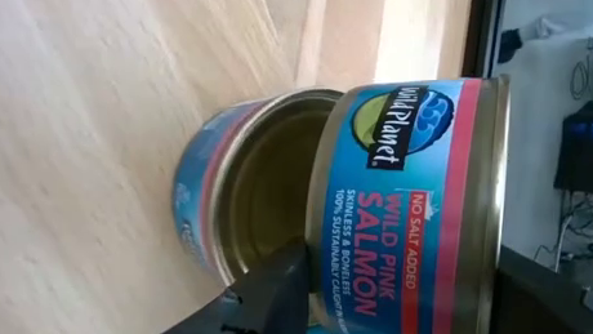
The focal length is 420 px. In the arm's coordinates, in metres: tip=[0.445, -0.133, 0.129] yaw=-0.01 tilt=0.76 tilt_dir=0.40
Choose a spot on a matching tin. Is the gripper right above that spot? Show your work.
Matching tin: at (237, 201)
Spot straight below the gripper: (228, 216)
Offset right in the image ≈ -0.018 m, ignoring height (the point only appears right of the landing spot because of the viewpoint)
Offset up in the image ≈ 0.012 m
Image right, in the arm's axes = (cos(yaw), sin(yaw)) = (cos(-0.01), sin(-0.01)) = (1.000, -0.010)
Image up, in the arm's axes = (-sin(yaw), cos(yaw)) = (0.010, 1.000)
Move = offset right × image right + offset up × image up = -0.018 × (1.000, -0.010) + 0.012 × (0.010, 1.000) = (-0.018, 0.012) m
New position = tip + move = (0.445, -0.133) + (-0.018, 0.012) = (0.427, -0.121) m
Length of the move = √((-0.018)² + 0.012²) = 0.022 m
Lined up (within 0.02 m)? 0.022 ≥ 0.02, so no
